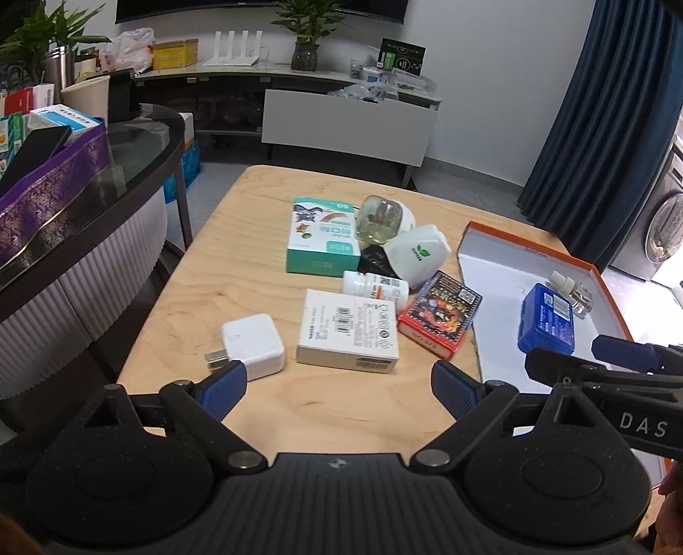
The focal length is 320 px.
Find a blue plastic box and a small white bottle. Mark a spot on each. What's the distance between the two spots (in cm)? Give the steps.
Blue plastic box: pixel (546, 324), depth ≈ 27.1 cm
Small white bottle: pixel (371, 286), depth ≈ 27.2 cm
Gap across the image ≈ 18.5 cm
Depth gap = 27.2 - 27.1 = 0.1 cm
Straight-line distance = √(gap across the image² + depth gap²) = √(18.5² + 0.1²) = 18.5 cm
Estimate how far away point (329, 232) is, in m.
0.315
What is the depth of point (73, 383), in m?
0.328
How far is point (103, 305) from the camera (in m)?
0.353
